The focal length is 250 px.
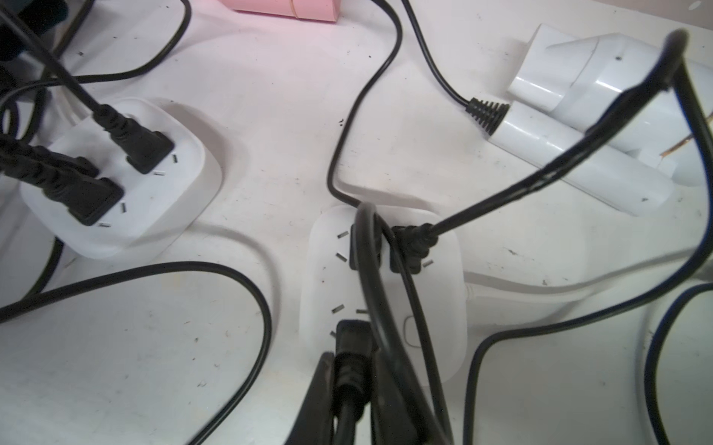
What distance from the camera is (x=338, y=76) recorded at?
23.6cm

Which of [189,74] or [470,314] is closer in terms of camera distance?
[470,314]

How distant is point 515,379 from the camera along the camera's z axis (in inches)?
6.57

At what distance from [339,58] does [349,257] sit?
0.189 meters

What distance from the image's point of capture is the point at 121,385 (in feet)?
0.503

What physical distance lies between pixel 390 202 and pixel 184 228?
0.152 meters

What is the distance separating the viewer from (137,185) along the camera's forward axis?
0.529ft

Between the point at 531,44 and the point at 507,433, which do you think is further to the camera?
the point at 531,44

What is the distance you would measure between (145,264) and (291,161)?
12.3cm

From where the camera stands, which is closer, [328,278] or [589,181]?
[328,278]

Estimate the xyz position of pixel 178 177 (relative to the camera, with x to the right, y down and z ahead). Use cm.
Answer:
(-11.7, -2.8, 16.5)

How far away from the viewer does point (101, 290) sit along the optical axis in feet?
0.553

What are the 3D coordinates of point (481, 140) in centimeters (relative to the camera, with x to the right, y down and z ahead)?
(10.9, -6.6, 22.2)

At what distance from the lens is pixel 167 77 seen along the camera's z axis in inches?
8.88

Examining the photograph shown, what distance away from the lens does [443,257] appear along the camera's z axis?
0.525 feet

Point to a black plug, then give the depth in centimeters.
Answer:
(351,333), 9.9 centimeters

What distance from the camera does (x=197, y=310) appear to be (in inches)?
6.63

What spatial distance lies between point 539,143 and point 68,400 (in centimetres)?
35.2
